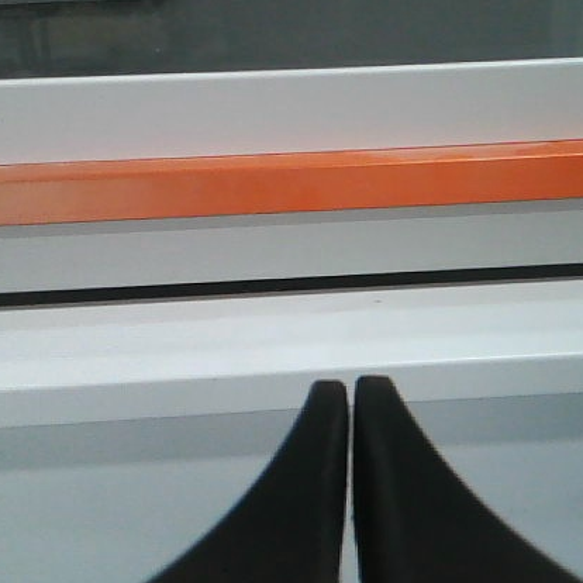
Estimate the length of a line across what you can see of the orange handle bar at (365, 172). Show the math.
Actual size ≈ 2.6 cm
Opposite edges: (364, 150), (367, 207)
Size in the image = sqrt((367 - 364)^2 + (207 - 150)^2) = 57 px
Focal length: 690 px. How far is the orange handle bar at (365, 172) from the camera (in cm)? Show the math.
Distance from the camera = focal length * actual size / size in the image = 690 * 2.6 / 57 = 31.5 cm
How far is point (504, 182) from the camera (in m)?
0.305
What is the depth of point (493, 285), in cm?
33.7
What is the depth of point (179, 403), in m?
0.297
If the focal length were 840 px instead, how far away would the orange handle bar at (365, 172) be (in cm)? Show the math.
Distance from the camera = focal length * actual size / size in the image = 840 * 2.6 / 57 = 38.3 cm
